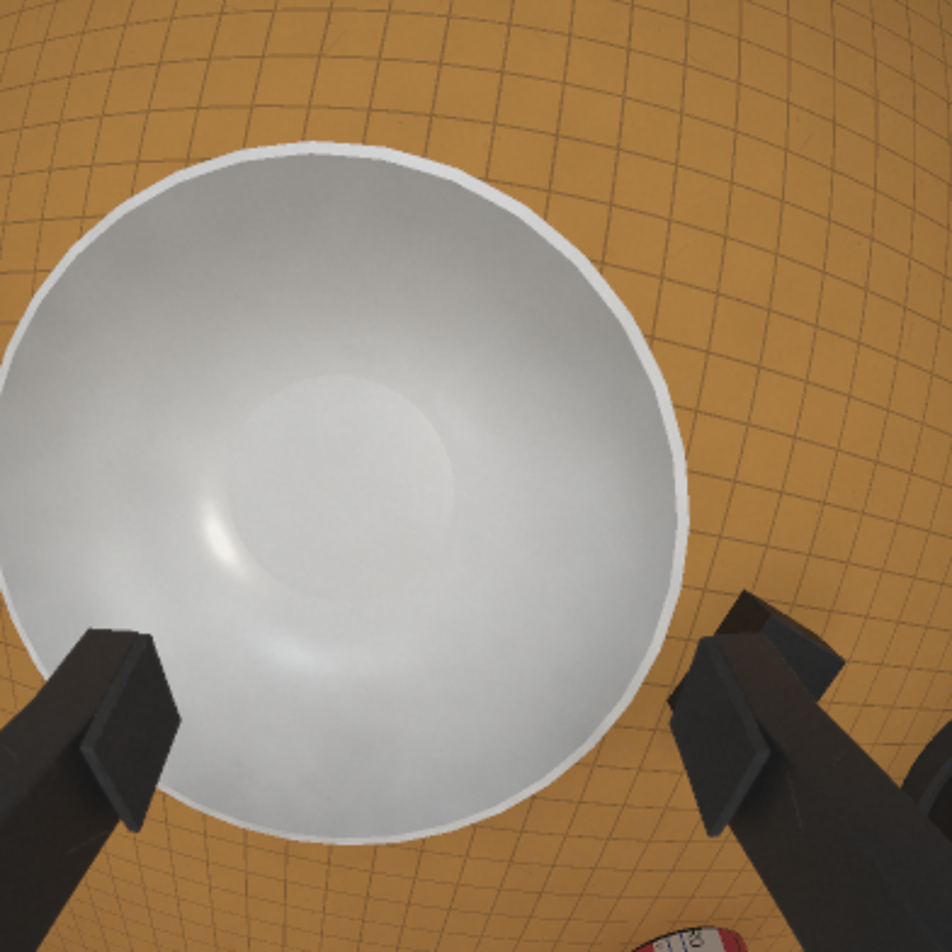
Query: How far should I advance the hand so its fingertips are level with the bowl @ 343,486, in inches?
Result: The bowl @ 343,486: 4.4in.
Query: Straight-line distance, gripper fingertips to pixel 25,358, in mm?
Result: Around 135mm, I'd say.
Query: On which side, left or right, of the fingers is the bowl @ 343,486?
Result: I'm going with left.
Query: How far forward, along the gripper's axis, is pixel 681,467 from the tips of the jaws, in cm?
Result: Pixel 681,467 is 5.5cm ahead.
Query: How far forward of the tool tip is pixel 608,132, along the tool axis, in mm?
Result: Something like 141mm.
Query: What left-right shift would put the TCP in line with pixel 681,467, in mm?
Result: About 57mm right.
